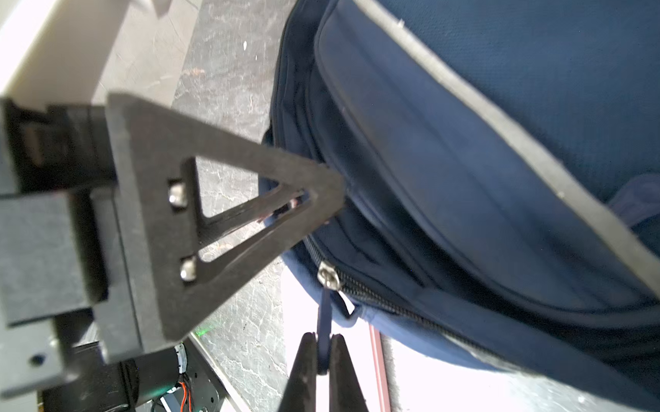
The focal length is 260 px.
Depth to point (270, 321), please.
around 30.2 centimetres

